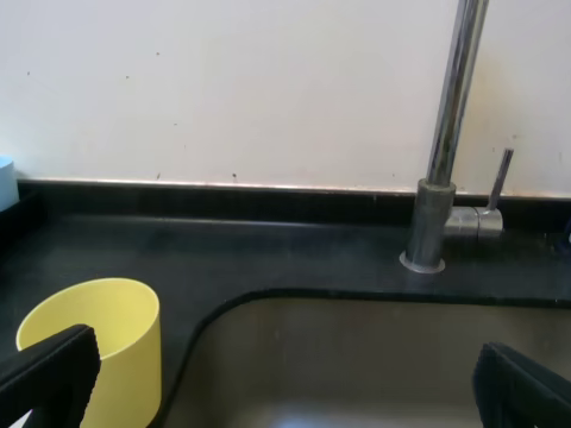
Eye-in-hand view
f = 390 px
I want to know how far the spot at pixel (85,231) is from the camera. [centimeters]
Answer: 49.6 cm
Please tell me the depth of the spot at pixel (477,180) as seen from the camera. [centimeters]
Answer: 49.1 cm
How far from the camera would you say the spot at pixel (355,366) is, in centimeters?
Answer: 41.9 cm
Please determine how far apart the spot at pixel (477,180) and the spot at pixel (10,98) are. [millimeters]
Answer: 591 mm
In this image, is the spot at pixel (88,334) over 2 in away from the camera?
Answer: yes
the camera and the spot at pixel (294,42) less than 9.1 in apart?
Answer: no
